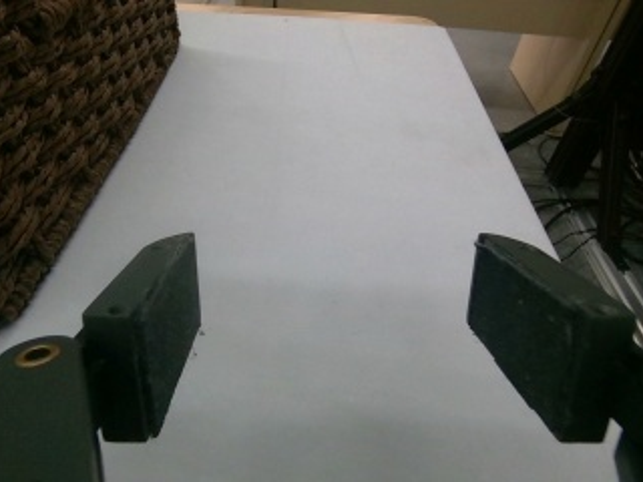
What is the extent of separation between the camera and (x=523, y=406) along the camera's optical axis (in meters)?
0.13

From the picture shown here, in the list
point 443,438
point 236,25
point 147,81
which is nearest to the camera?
point 443,438

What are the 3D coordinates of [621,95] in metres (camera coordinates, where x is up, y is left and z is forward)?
(0.351, -0.721, 1.079)

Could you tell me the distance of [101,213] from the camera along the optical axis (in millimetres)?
181

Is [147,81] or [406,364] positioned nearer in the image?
[406,364]

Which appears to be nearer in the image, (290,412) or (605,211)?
(290,412)

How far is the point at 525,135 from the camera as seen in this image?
122.4 cm

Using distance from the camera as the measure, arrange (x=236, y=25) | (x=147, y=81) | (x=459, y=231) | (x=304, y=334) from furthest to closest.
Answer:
(x=236, y=25), (x=147, y=81), (x=459, y=231), (x=304, y=334)

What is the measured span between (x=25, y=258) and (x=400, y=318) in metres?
0.13

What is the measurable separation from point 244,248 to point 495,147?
0.15 meters

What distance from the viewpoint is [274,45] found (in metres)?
0.32

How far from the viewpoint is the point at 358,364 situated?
0.14 m

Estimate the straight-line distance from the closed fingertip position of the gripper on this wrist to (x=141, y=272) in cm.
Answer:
4.9

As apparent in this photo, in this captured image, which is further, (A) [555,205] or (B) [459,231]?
(A) [555,205]

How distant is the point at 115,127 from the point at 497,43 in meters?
2.31

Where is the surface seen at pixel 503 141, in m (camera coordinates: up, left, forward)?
(0.278, -0.505, 1.240)

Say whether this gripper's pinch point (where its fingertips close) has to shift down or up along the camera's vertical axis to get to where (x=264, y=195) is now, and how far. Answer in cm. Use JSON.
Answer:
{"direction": "up", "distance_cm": 2.7}

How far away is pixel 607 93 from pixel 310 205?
1.19 m

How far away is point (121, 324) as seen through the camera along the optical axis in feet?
0.21

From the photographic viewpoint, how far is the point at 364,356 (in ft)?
0.46

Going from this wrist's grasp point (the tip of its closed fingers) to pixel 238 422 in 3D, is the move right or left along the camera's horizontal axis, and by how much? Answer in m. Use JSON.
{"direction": "left", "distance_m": 0.027}

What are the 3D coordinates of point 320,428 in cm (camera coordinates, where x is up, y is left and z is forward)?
(-5.3, 0.0, 12.3)

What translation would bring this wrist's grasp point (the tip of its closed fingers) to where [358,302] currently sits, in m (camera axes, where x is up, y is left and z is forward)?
(-0.015, -0.010, 0.043)

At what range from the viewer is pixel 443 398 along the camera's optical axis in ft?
0.43

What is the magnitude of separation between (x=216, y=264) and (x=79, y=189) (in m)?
0.07

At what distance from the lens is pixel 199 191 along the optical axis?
0.19 metres

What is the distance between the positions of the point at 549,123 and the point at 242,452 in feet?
4.30
